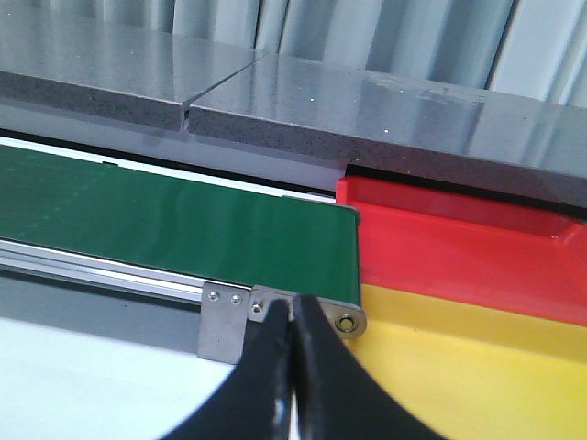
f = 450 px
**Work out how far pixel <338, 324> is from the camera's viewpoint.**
310 millimetres.

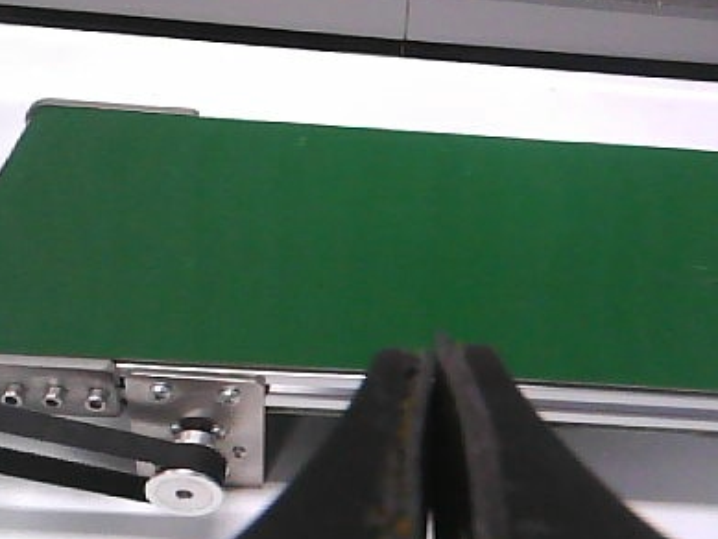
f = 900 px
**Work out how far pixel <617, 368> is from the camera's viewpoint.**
338 millimetres.

